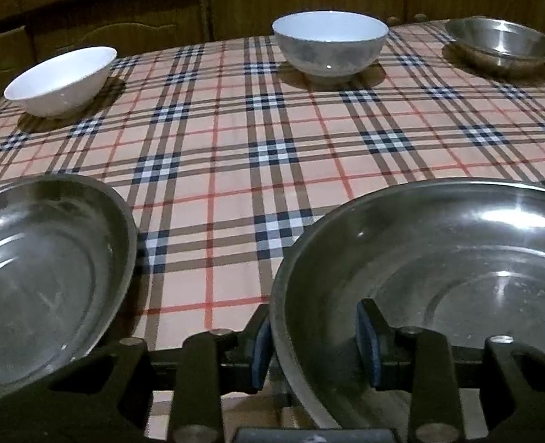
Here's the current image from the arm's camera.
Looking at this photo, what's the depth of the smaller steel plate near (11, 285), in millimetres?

258 mm

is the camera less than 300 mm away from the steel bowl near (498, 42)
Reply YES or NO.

NO

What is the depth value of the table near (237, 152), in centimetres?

36 cm

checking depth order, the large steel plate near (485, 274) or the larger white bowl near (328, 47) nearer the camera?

the large steel plate

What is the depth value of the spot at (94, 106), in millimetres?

469 mm

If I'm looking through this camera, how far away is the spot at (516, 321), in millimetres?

177 mm

